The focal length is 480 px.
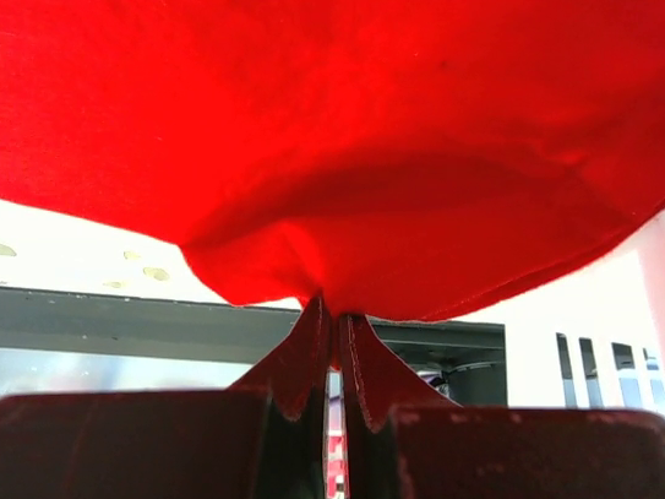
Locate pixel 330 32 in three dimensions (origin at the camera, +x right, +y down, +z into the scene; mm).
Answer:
(-1, -52, 114)

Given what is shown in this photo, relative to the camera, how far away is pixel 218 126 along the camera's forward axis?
14.1 cm

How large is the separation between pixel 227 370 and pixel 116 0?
329 mm

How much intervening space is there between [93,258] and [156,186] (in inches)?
3.41

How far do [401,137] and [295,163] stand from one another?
3.3cm

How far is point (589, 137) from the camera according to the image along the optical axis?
0.139 metres

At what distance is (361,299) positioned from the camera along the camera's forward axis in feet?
0.454

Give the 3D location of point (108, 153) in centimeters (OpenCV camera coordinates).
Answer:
(-7.0, -3.0, 15.1)

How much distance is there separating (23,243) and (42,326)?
0.395ft

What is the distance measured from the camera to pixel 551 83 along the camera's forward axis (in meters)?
0.125

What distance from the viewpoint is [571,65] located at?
120 millimetres

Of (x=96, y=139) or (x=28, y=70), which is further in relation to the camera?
(x=96, y=139)

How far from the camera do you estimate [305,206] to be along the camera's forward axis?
156 millimetres

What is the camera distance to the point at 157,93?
13.1 centimetres

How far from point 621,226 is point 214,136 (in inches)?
5.18

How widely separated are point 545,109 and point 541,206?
3.2cm

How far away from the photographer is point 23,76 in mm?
125

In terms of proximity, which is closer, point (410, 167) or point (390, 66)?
point (390, 66)

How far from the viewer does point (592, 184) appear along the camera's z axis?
0.487 ft

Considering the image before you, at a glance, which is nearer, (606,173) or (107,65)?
(107,65)

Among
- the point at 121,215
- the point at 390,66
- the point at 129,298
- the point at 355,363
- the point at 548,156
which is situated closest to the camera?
the point at 355,363

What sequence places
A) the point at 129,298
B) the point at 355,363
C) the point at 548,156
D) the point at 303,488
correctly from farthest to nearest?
the point at 129,298 → the point at 548,156 → the point at 355,363 → the point at 303,488

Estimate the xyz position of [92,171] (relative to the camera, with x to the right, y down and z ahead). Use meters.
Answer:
(-0.079, -0.026, 0.159)
